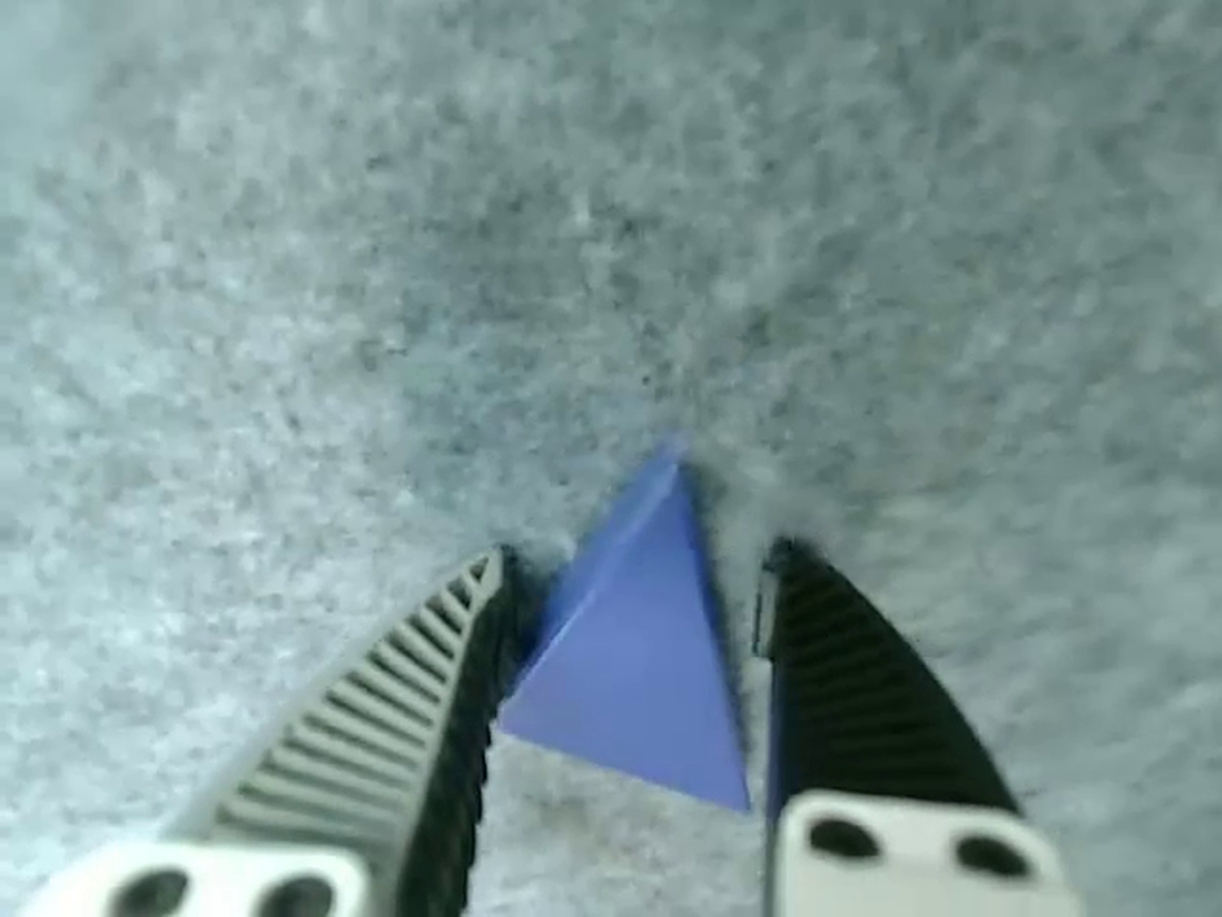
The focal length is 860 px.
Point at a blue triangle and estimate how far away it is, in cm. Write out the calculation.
Pixel: (621, 686)
Opposite edges: (527, 662), (713, 627)
Apparent span = √((713 - 527)² + (662 - 627)²) = 189 px
Real span ≈ 2.7 cm
Distance = focal length · real span / apparent span = 860 · 2.7 / 189 = 12.3 cm
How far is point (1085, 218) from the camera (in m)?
0.101
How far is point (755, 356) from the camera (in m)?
0.107
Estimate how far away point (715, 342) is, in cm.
10.6
